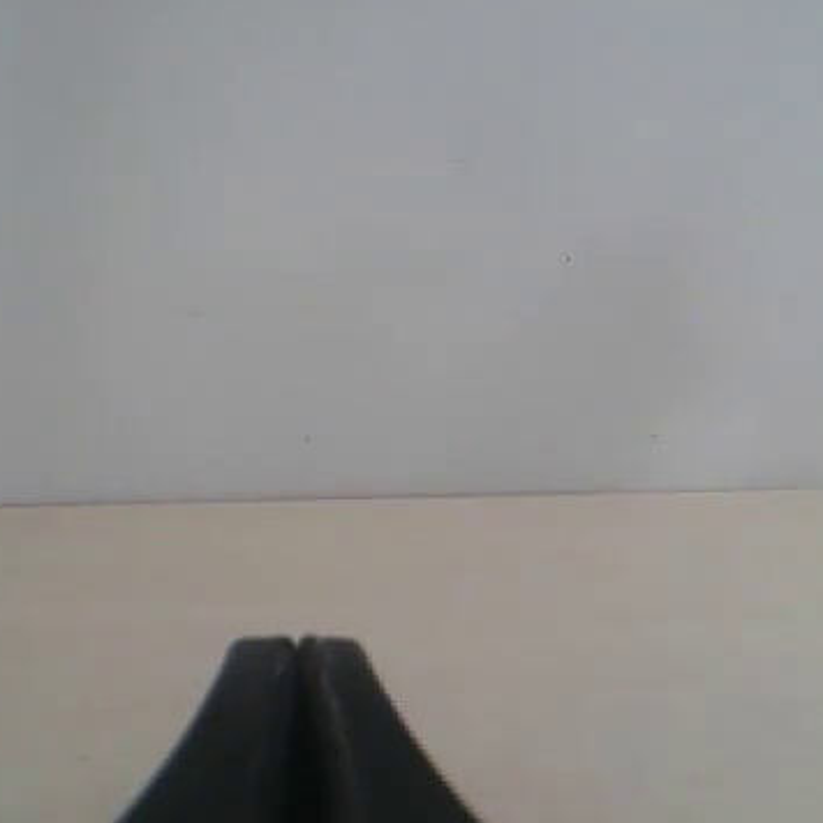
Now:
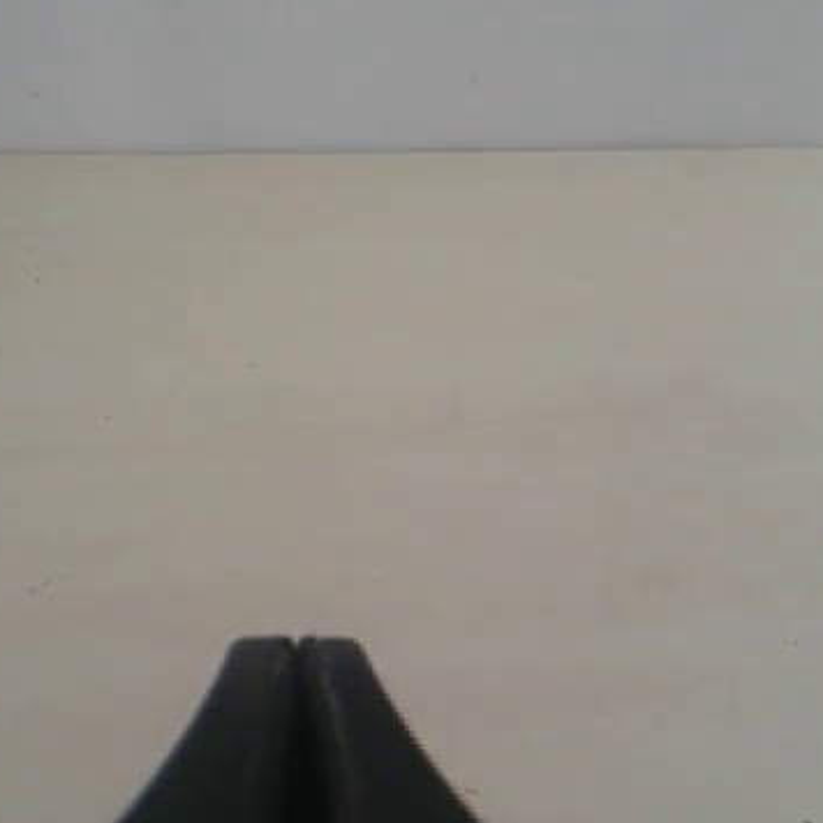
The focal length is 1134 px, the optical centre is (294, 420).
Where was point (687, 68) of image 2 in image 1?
[501, 422]
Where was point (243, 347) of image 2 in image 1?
[73, 729]
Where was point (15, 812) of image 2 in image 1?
out of view
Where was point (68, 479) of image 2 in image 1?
out of view
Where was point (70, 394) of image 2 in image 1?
out of view
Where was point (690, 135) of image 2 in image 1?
[508, 479]
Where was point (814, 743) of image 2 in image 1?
out of view
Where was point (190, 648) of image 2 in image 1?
out of view
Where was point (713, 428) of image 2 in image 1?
[535, 811]
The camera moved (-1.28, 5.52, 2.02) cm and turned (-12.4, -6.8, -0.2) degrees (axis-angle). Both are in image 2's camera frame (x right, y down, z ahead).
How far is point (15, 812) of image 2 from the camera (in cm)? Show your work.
Match in image 1: out of view, so can't triangulate
Depth ≈ 30.5 cm
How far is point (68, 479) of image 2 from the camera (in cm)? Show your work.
Match in image 1: out of view, so can't triangulate
Depth ≈ 42.0 cm
